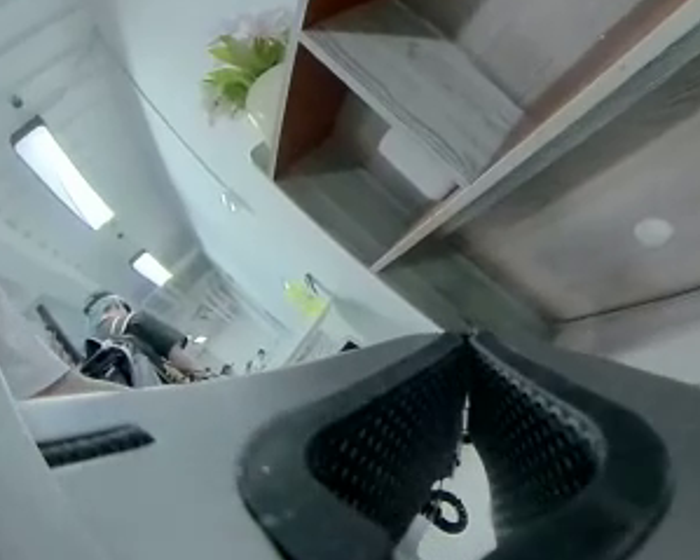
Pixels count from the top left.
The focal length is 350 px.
lens-to-surface at <534, 397> distance (centimeters) = 7.9
the surface at <539, 144> depth (centimeters) = 19.4
the surface at <476, 282> depth (centimeters) = 60.7
nearer to lens (the surface at <176, 155> / the surface at <162, 254>) = surface at <176, 155>
farther target (the surface at <284, 48>, the surface at <417, 120>) = surface at <284, 48>
